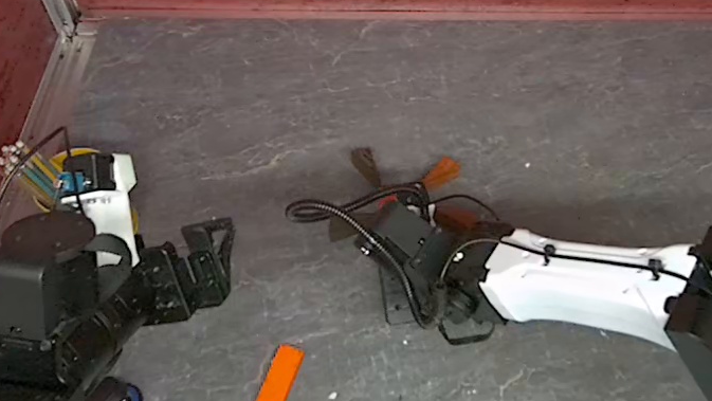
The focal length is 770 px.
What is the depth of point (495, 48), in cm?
120.0
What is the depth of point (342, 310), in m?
0.925
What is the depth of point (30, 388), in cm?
47.0
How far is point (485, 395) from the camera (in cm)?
86.3
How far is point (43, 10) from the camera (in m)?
1.216
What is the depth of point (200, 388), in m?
0.864
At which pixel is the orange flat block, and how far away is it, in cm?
(284, 368), 87.2 cm
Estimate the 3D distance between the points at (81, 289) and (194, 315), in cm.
12.5
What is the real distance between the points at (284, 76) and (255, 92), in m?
0.050
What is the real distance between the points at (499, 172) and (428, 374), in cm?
29.3
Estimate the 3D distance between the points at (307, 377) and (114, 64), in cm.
58.2
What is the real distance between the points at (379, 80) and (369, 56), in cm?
5.1
